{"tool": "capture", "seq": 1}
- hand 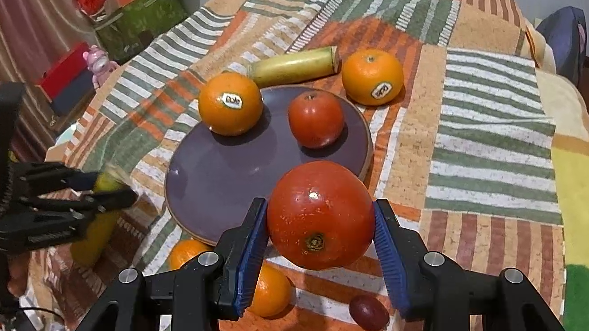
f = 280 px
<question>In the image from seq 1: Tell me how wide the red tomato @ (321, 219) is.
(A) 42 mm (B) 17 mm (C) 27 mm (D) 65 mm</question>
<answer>A</answer>
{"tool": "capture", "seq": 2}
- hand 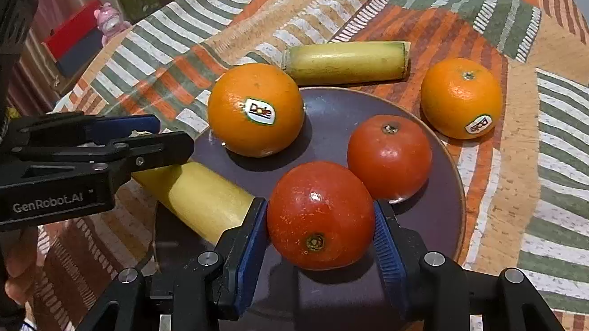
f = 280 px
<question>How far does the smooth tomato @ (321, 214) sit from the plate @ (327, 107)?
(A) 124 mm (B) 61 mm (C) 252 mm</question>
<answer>A</answer>
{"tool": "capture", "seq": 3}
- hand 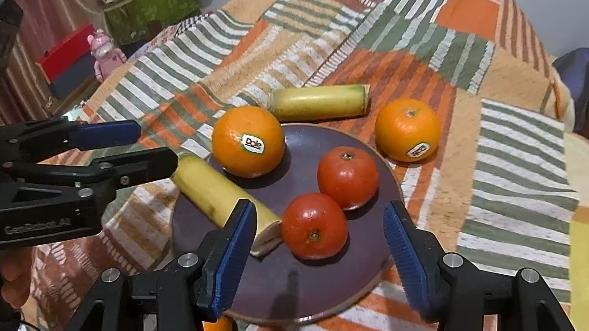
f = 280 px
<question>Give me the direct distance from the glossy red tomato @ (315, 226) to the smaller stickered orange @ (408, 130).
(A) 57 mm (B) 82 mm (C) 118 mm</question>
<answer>C</answer>
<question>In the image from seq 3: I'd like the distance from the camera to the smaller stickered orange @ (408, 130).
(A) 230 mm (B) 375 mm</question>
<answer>A</answer>
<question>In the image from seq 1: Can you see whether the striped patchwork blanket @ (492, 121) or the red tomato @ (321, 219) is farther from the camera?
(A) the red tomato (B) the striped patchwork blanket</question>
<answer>B</answer>
